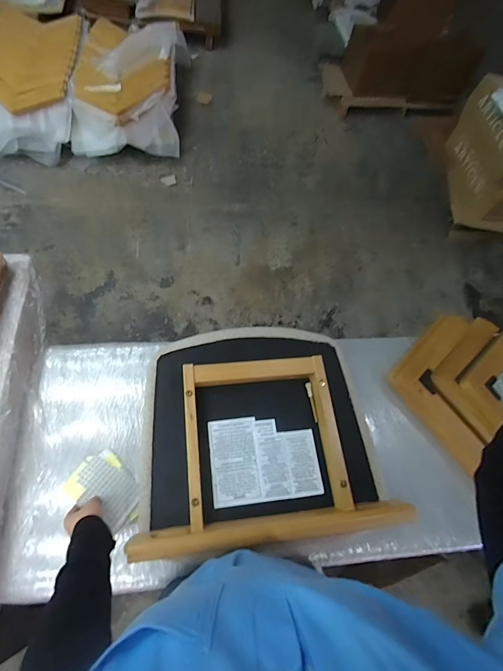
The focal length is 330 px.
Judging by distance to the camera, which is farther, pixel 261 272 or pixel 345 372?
pixel 261 272

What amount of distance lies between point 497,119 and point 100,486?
2.889 meters

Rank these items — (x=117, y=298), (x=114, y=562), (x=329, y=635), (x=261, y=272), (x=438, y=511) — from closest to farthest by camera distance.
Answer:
(x=329, y=635) < (x=114, y=562) < (x=438, y=511) < (x=117, y=298) < (x=261, y=272)

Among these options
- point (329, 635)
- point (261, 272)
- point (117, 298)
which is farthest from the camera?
point (261, 272)

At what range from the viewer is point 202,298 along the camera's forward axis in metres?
1.775

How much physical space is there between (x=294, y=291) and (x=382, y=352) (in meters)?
1.020

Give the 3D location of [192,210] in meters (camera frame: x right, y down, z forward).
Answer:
(-0.368, -0.764, 2.046)

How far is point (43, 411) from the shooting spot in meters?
0.724

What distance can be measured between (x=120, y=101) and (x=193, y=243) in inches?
35.65

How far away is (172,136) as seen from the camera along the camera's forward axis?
2.170 m

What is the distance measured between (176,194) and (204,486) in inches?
76.56

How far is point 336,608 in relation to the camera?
0.773 ft

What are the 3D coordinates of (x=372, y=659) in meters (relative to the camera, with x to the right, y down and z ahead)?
(0.073, 0.196, 0.199)

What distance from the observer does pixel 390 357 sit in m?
0.894

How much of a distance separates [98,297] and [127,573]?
135.8cm

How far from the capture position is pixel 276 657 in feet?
0.675

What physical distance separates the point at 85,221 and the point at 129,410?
1579 millimetres

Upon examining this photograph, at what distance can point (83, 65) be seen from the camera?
212.1cm

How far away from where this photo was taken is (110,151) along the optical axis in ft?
6.762

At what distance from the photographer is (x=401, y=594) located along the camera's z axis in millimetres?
1351

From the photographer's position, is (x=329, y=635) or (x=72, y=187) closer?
(x=329, y=635)

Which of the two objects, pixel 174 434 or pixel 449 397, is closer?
pixel 174 434

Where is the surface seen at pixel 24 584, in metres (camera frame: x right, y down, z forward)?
(-0.445, 0.488, 0.619)
